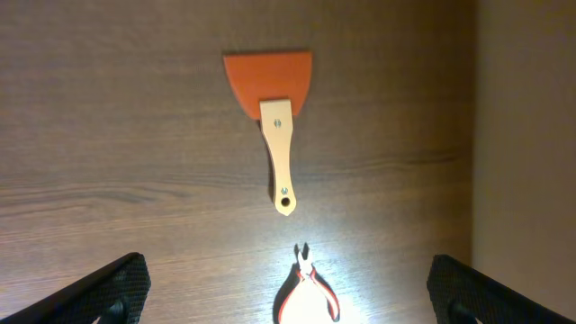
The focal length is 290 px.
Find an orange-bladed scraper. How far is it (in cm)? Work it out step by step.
Position in the image: (268, 76)
Endpoints: (267, 53), (276, 208)
Span in pixels = √((276 - 267)² + (208 - 53)²) = 155 px
True span ≈ 17.4 cm
Depth = focal length · true span / span in pixels = 290 · 17.4 / 155 = 32.6 cm
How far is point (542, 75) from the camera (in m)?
0.32
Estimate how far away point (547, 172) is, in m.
0.32
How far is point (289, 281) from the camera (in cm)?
36.0
